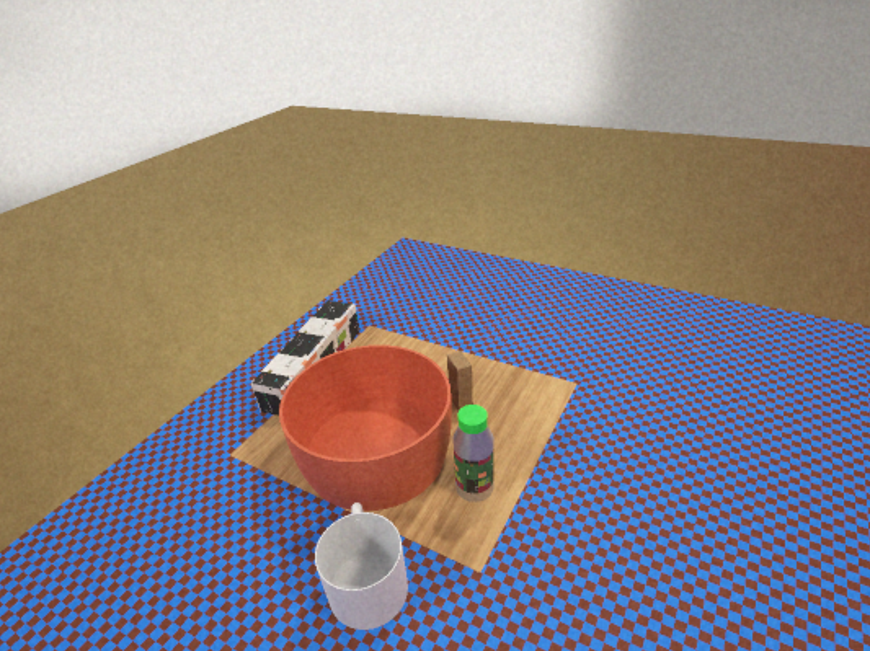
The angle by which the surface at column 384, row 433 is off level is 0°.
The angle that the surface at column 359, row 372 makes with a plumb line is 4°.
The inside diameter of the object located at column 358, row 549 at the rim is 3 inches.
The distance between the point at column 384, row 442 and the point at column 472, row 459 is 6 inches.
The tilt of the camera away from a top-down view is 55°.
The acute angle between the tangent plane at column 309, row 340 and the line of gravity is 90°.
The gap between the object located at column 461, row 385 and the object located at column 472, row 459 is 4 inches.
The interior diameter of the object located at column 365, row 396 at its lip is 7 inches.
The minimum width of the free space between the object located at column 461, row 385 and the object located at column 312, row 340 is 8 inches.
